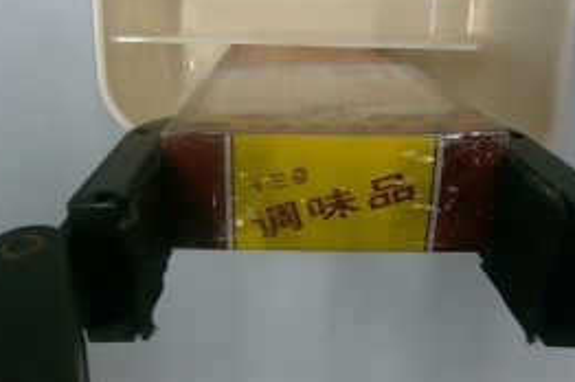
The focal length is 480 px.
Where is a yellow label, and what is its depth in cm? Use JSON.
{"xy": [330, 192], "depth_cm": 8.3}
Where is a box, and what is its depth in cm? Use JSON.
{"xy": [330, 156], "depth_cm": 8.1}
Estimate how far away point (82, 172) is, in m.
0.239
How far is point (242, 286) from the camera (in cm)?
24.7
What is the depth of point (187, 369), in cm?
26.1
